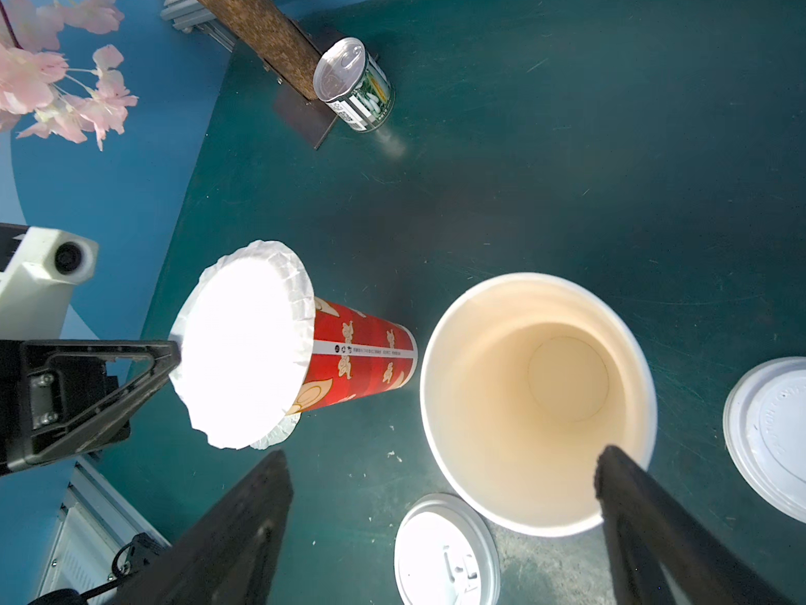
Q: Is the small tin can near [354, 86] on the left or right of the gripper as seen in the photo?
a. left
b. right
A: a
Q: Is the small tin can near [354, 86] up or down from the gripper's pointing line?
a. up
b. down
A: a
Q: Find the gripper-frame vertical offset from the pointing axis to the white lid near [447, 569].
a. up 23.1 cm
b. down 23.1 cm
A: b
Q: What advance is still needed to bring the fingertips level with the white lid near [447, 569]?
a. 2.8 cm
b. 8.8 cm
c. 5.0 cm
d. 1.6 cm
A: b
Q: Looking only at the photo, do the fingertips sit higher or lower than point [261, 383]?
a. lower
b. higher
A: a
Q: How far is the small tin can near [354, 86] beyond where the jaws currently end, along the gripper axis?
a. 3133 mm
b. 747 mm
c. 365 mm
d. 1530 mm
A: c
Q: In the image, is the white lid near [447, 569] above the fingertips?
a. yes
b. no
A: b
